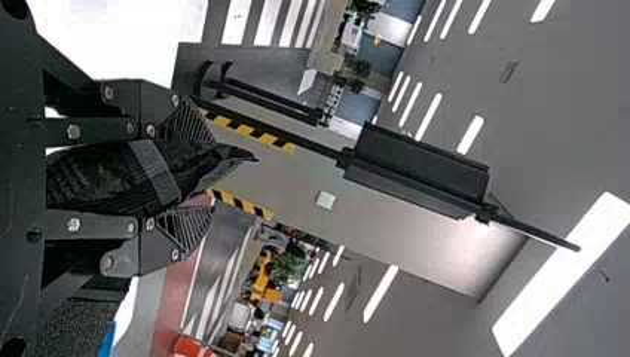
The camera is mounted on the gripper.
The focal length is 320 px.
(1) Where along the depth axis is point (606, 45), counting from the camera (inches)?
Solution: 93.4 inches
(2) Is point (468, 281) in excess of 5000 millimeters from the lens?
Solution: Nope
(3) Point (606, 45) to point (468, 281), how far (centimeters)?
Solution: 205.8 centimeters
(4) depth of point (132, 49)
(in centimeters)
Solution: 43.2 centimeters
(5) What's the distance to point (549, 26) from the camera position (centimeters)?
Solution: 323.5 centimeters
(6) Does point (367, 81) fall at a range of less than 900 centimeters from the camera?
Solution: Nope
